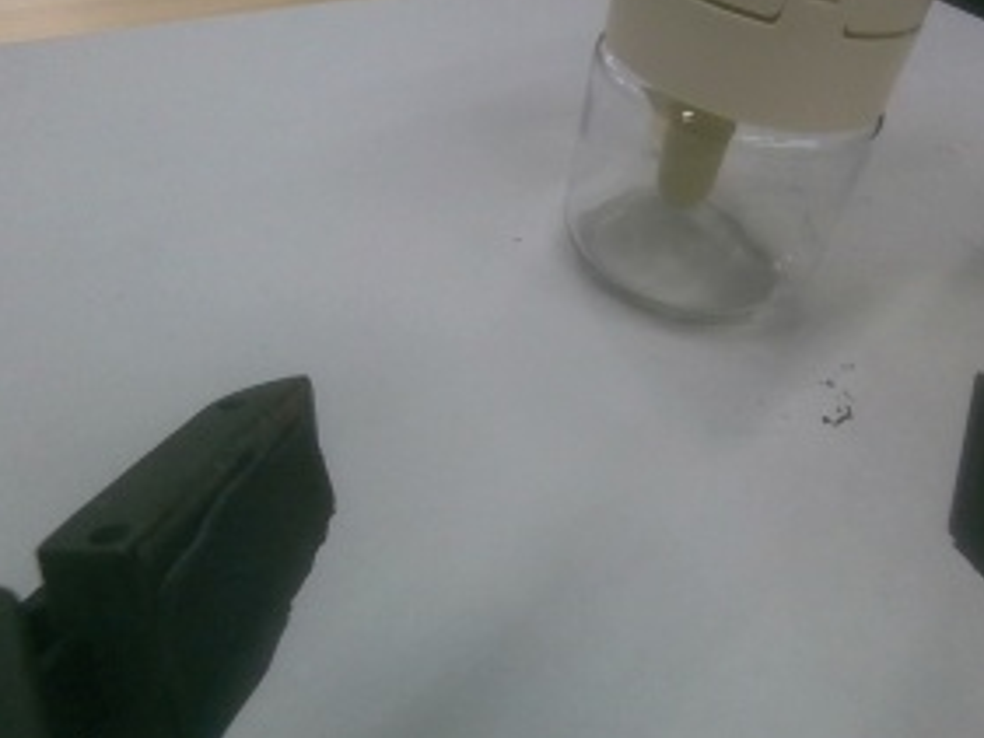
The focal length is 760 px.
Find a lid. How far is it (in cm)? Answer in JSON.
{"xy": [768, 29], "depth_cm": 17.1}
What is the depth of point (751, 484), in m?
0.20
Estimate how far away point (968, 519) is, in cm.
9.1
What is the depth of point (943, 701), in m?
0.16
